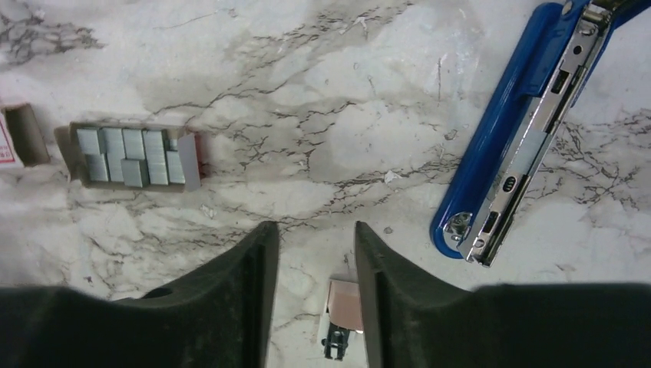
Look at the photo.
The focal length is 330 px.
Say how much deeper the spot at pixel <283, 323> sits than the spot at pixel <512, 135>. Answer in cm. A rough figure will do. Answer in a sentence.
The spot at pixel <283, 323> is 7 centimetres farther back.
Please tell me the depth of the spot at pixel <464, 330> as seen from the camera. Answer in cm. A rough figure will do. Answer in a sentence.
I'd say 4 centimetres.
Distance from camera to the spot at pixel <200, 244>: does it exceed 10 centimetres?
yes
